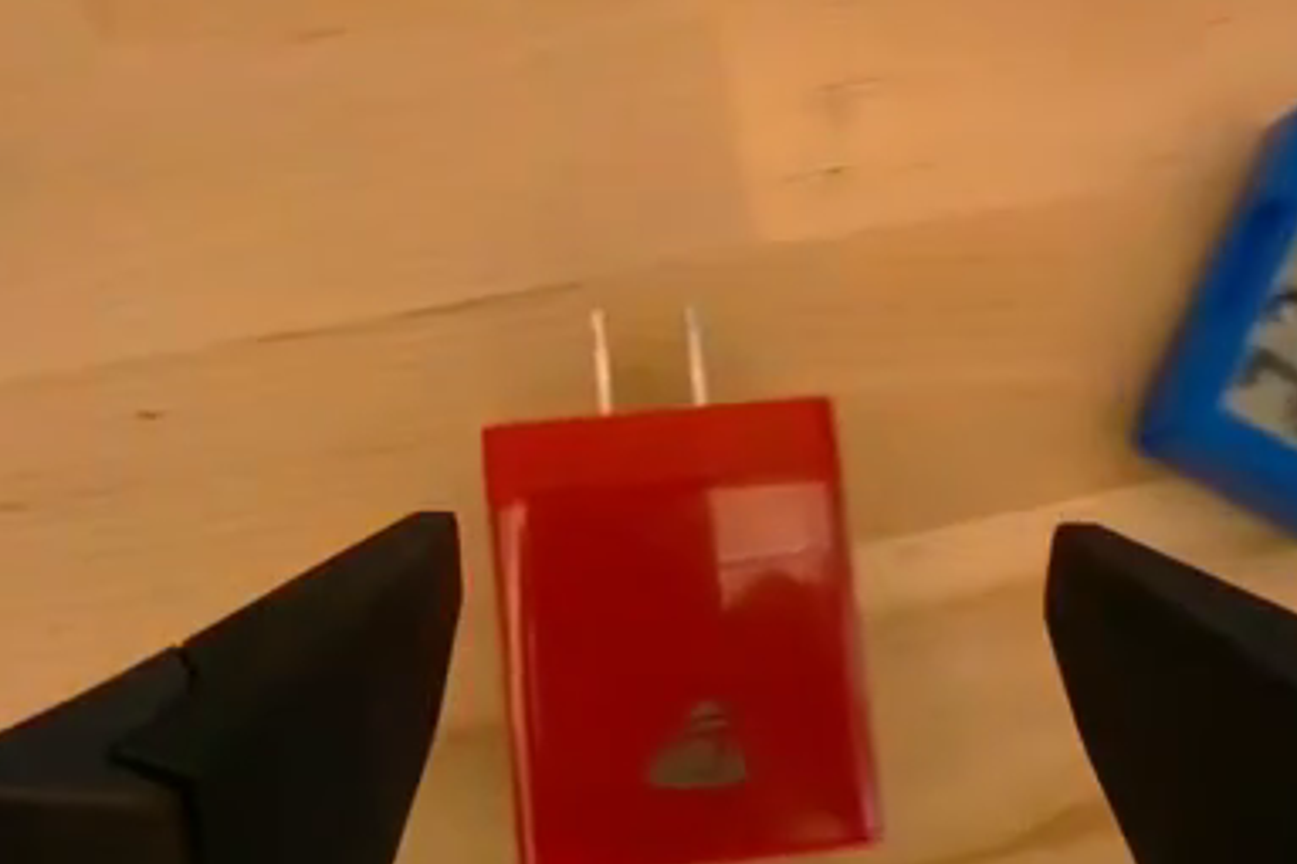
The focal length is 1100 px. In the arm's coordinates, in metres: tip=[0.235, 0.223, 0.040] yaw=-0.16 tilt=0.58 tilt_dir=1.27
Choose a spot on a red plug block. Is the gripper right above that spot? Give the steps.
Red plug block: pixel (678, 625)
Where the gripper would land: (719, 574)
Error right in the picture ≈ -0.005 m
Error up in the picture ≈ -0.006 m
Picture right, in the arm's axes = (cos(yaw), sin(yaw)) = (cos(-0.16), sin(-0.16)) = (0.987, -0.159)
Picture up, in the arm's axes = (-sin(yaw), cos(yaw)) = (0.159, 0.987)
Move = error right * picture right + error up * picture up = -0.005 * (0.987, -0.159) + (-0.006) * (0.159, 0.987) = (-0.006, -0.005) m
Target = tip + move = (0.235, 0.223) + (-0.006, -0.005) = (0.229, 0.218) m
Distance to move = sqrt((-0.006)^2 + (-0.005)^2) = 0.008 m
Lined up (within 0.02 m)? 0.008 < 0.02, so yes
